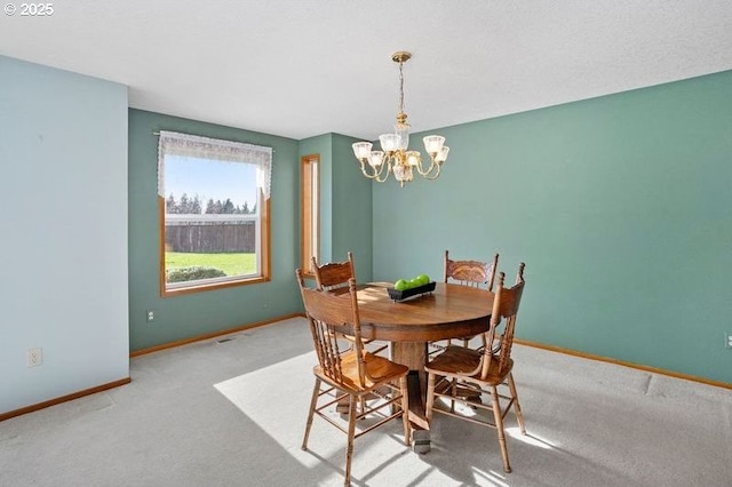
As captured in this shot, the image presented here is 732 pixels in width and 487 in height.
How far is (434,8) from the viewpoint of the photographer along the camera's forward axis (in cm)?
205

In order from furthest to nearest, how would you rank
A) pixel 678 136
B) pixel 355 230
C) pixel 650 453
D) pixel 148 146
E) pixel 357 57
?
1. pixel 355 230
2. pixel 148 146
3. pixel 678 136
4. pixel 357 57
5. pixel 650 453

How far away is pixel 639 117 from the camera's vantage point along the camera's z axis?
3.33 m

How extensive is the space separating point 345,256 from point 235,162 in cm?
181

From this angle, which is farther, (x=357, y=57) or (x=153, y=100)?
(x=153, y=100)

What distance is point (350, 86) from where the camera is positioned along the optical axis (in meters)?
3.21

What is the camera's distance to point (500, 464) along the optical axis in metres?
2.05

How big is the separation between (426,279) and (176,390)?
2.10 metres

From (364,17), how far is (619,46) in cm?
169

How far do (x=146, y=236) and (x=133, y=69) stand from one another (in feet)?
5.52

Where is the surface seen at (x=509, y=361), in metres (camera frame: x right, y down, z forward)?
(0.84, 0.70, 2.26)

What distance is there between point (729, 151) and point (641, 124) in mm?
643

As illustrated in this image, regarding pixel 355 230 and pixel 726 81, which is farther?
pixel 355 230

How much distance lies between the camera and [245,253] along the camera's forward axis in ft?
15.7

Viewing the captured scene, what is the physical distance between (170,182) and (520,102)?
3659 mm

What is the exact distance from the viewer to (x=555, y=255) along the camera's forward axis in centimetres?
386

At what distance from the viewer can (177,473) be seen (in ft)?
6.59

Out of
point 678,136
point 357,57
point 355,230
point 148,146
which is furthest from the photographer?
point 355,230

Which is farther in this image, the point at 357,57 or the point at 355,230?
the point at 355,230

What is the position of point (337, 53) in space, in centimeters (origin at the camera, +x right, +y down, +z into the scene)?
(-19, -128, 258)

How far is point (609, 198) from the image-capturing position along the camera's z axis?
351 cm

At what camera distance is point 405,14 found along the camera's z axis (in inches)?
82.7

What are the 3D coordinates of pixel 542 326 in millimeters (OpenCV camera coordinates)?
(1816, 852, 3949)
